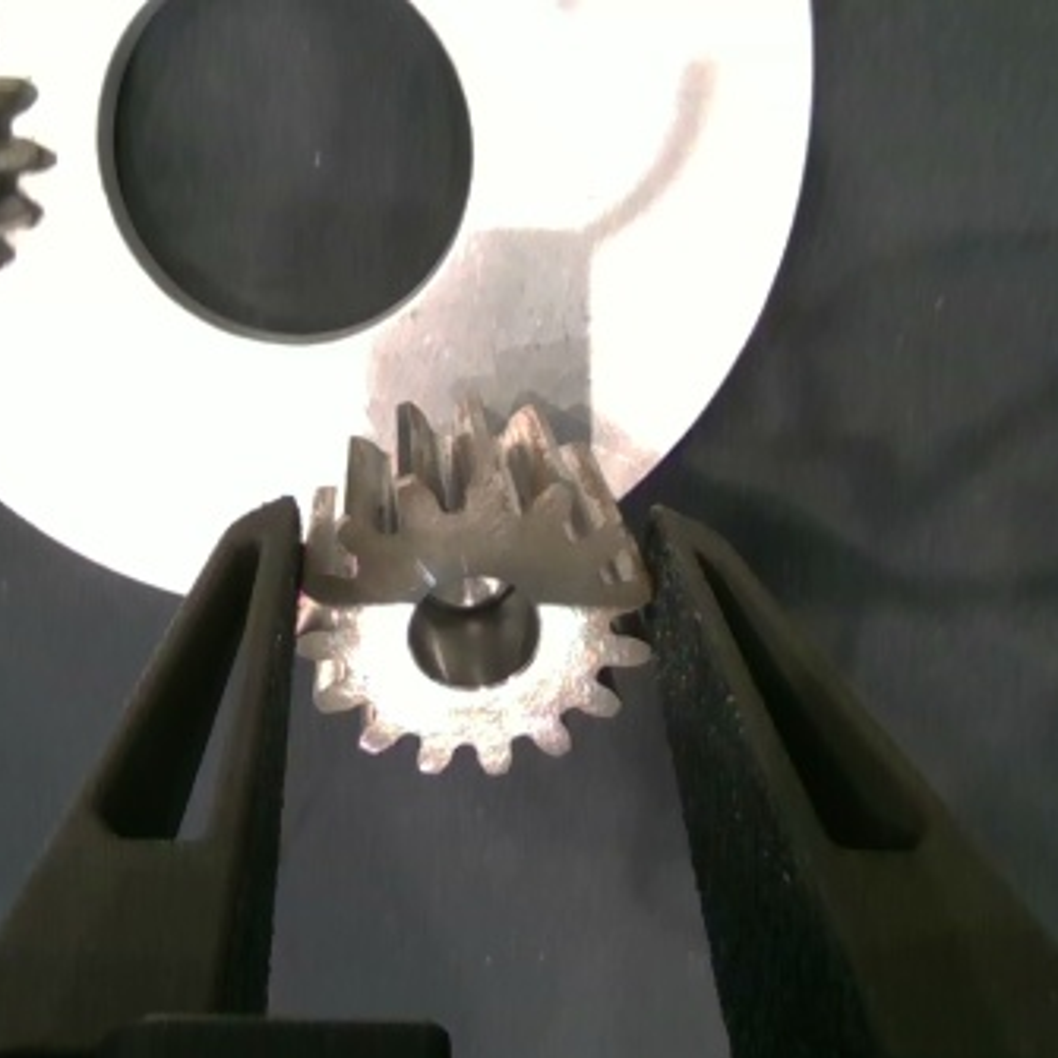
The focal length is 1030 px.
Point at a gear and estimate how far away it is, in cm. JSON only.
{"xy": [472, 582], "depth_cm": 11.9}
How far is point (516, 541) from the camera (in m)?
0.11
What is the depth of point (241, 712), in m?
0.09
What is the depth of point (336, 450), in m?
0.16
